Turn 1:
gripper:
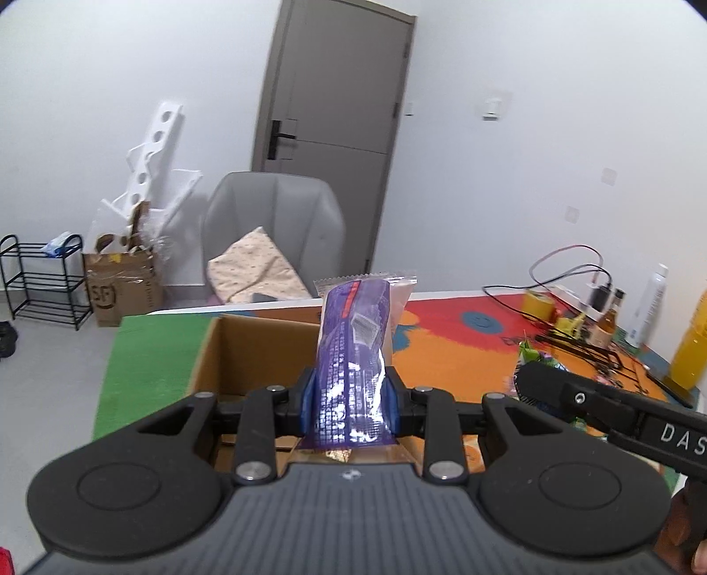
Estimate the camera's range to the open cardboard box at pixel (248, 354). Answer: roughly 312 millimeters
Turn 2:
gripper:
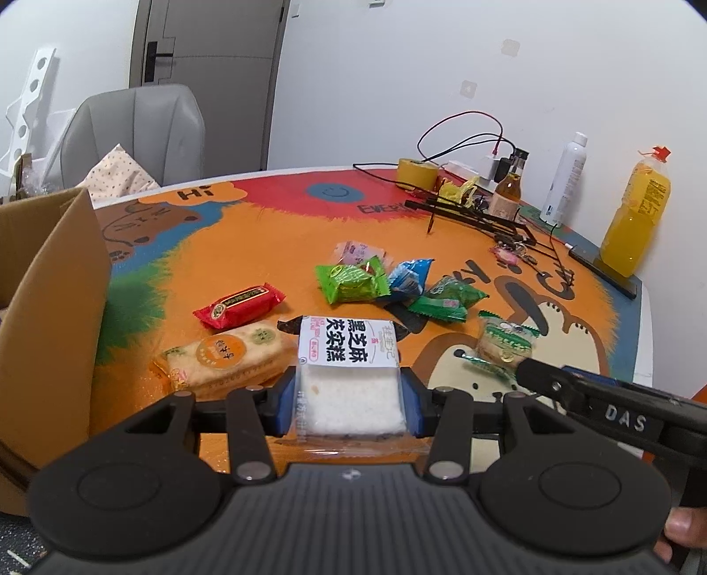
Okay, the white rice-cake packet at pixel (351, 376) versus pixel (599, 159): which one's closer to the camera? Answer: the white rice-cake packet at pixel (351, 376)
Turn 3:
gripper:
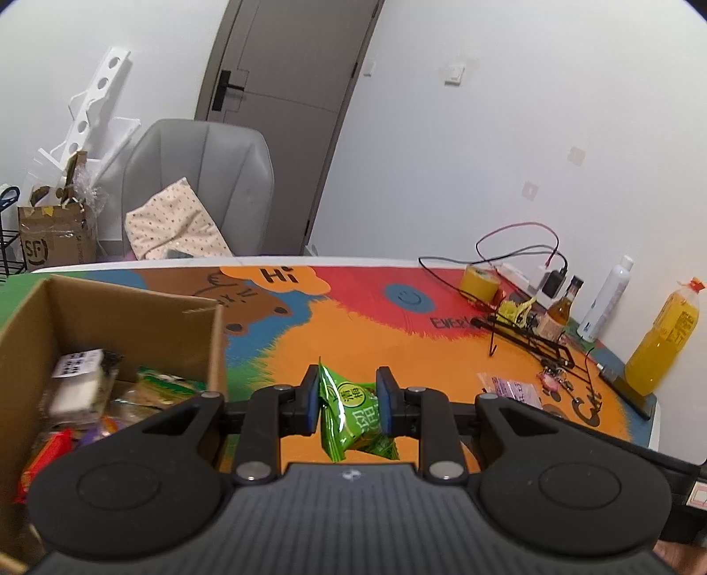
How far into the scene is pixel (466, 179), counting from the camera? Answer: roughly 1109 millimeters
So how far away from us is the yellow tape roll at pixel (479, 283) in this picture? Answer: roughly 613 millimeters
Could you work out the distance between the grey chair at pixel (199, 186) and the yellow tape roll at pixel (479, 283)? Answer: roughly 835 millimeters
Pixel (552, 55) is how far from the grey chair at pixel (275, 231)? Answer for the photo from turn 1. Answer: roughly 1286 millimeters
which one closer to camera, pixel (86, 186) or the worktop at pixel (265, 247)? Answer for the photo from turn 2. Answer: the worktop at pixel (265, 247)
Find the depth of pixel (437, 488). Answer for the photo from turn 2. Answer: roughly 54 millimeters
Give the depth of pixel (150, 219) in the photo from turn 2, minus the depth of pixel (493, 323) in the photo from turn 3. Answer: -204 millimeters
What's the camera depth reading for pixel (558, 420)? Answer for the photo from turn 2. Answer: roughly 75 millimeters
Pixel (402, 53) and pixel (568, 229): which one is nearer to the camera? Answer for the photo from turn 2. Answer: pixel (568, 229)
